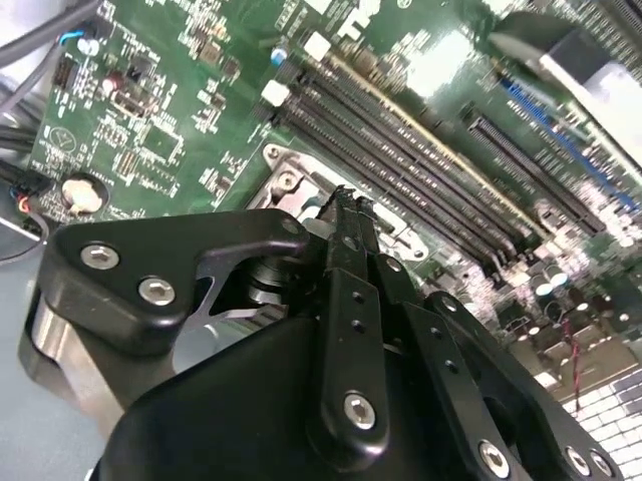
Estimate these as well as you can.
Relative to the camera, the point at column 636, row 157 sits at a depth of 106 millimeters.
Relative to the camera, the point at column 332, row 41 sits at a depth of 158 millimeters.
From the camera's viewpoint, the closer of the point at column 498, row 242 and the point at column 514, row 134 is the point at column 514, row 134.
The camera is separated from the point at column 421, row 231 by 207 millimeters.
Measured from the camera, the farther of the point at column 567, row 103 and the point at column 516, row 116 is the point at column 516, row 116.
